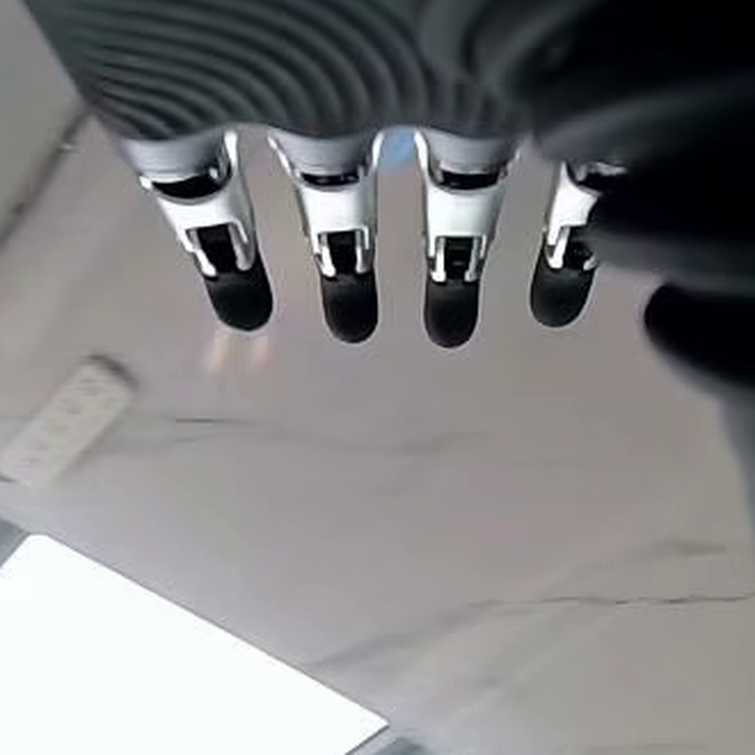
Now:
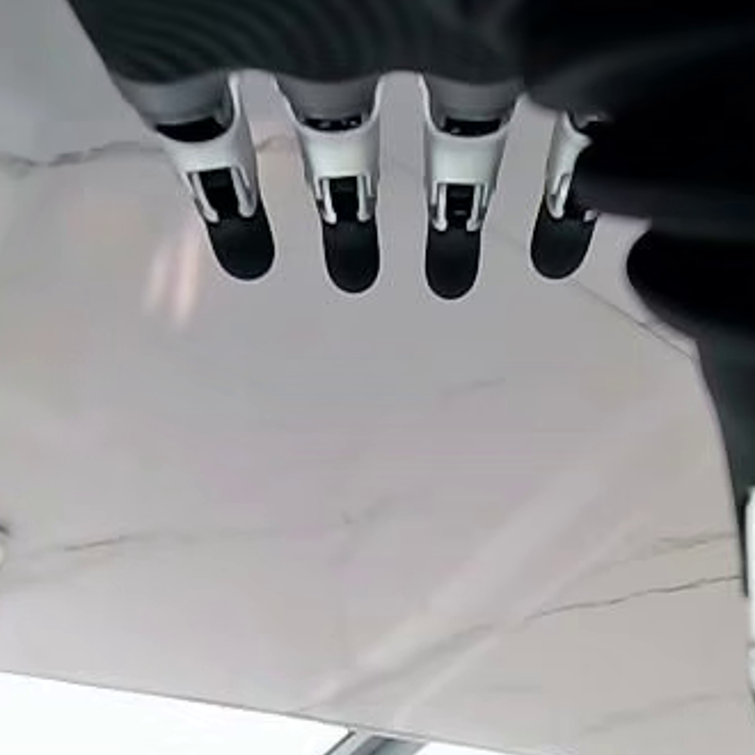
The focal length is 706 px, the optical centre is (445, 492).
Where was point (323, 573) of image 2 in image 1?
[381, 504]
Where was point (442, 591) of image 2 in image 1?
[476, 552]
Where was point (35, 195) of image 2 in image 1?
hidden
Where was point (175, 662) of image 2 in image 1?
[218, 574]
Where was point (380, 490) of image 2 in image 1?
[454, 427]
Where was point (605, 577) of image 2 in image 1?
[619, 573]
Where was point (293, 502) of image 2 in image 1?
[380, 421]
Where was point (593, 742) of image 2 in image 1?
out of view
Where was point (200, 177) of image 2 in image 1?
on the gripper
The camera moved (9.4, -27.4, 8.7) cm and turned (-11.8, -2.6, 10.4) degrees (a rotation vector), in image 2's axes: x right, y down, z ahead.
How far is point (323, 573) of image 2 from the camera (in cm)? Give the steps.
Same point in image 1: (381, 504)
Lens distortion: small
Without the rotation = (381, 504) rotated by (11.8, 2.6, -10.4) degrees = (402, 367)
Parallax in y = 367 - 573 = -206 px
Pixels from centre = 367 - 492 = -125 px
Depth = (focal length * move down - pixels from centre * move ahead) / parallax = (706 * (-27.4) - (-125) * 8.7) / (-206) = (-19344.4 - (-1087.5)) / (-206) = -18256.9 / (-206) = 88.6 cm
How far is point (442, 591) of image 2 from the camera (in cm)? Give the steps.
Same point in image 1: (476, 552)
Lens distortion: small
Without the rotation = (476, 552) rotated by (11.8, 2.6, -10.4) degrees = (505, 397)
Parallax in y = 397 - 591 = -194 px
Pixels from centre = 397 - 492 = -95 px
Depth = (focal length * move down - pixels from centre * move ahead) / parallax = (706 * (-27.4) - (-95) * 8.7) / (-194) = (-19344.4 - (-826.5)) / (-194) = -18517.9 / (-194) = 95.5 cm
